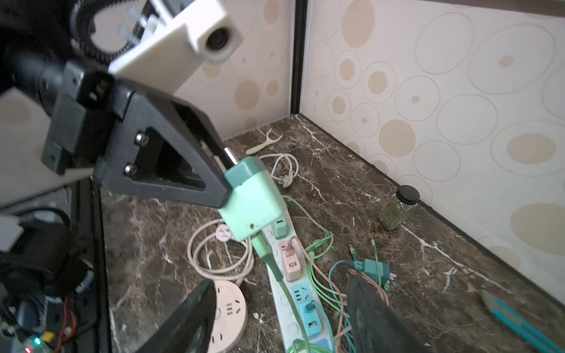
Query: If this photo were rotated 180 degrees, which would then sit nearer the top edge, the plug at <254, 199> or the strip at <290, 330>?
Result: the strip
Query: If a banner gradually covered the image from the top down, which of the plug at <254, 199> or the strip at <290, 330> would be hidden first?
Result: the plug
